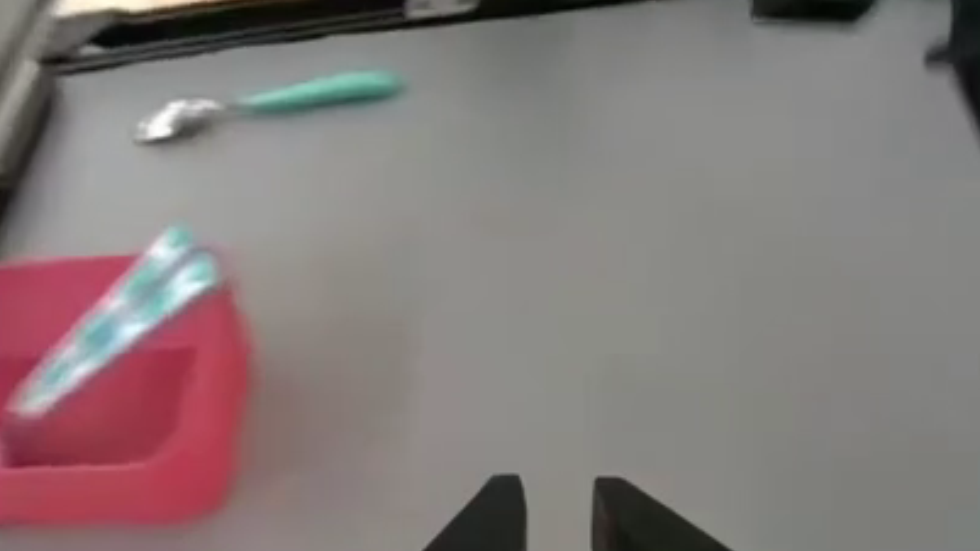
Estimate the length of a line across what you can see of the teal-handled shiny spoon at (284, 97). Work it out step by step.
Actual span ≈ 18.9 cm
Edges: (137, 127), (396, 76)
Apparent span = √((396 - 137)² + (127 - 76)²) = 264 px
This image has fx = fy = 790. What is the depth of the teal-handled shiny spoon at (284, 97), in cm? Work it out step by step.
Distance from the camera = focal length · actual span / apparent span = 790 · 18.9 / 264 = 56.6 cm
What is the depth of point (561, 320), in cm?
42.8
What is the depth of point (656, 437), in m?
0.381
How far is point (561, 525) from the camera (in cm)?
36.0
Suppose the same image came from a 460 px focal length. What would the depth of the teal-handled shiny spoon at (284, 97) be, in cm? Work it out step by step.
Distance from the camera = focal length · actual span / apparent span = 460 · 18.9 / 264 = 32.9 cm
